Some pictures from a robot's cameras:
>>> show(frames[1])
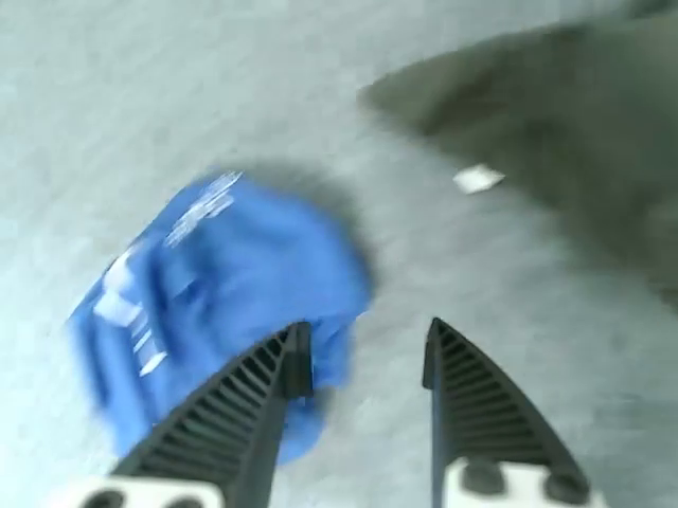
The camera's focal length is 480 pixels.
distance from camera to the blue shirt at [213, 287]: 24.9 centimetres
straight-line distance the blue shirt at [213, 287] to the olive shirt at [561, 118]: 20.7 centimetres
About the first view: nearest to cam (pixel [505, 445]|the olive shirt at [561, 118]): Pixel [505, 445]
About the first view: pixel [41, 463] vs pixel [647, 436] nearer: Pixel [647, 436]
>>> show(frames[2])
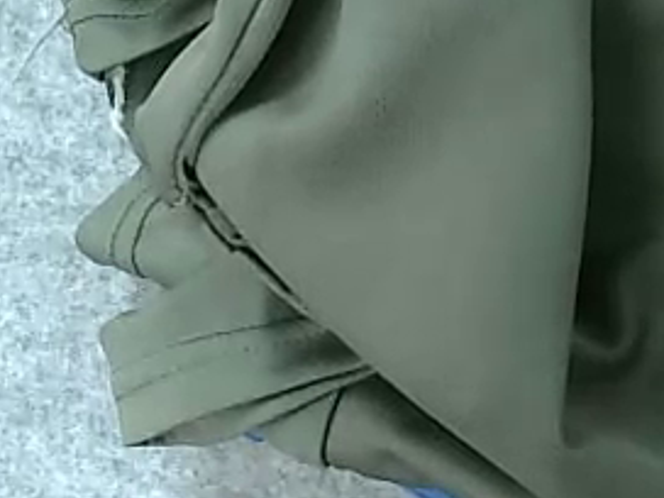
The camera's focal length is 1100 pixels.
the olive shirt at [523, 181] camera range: 18.4 centimetres
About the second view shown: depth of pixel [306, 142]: 19.3 centimetres
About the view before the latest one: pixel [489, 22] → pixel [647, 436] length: 23.9 centimetres
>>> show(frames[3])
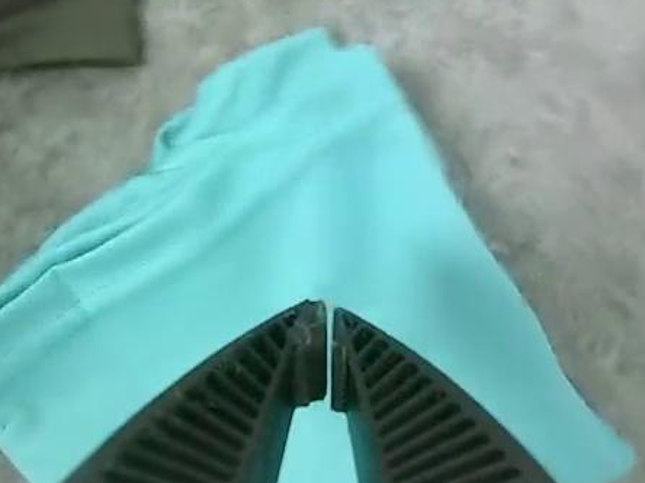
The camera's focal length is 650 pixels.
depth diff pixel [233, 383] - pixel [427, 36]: -9.8 centimetres
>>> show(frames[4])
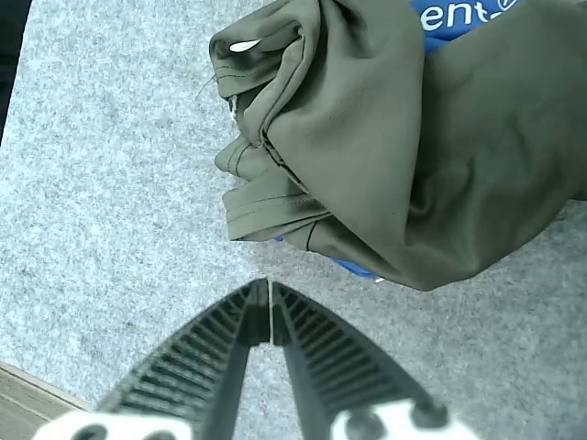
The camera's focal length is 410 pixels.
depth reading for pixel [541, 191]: 19.6 centimetres
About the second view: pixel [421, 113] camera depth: 18.8 centimetres
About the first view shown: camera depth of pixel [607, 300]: 25.5 centimetres
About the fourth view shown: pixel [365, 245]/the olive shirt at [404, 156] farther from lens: Pixel [365, 245]
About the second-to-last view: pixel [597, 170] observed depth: 21.4 centimetres
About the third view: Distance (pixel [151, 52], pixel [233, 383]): 12.9 centimetres
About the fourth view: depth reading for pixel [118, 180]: 32.3 centimetres
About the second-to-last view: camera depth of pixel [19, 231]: 20.6 centimetres
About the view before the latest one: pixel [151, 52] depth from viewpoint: 20.1 centimetres
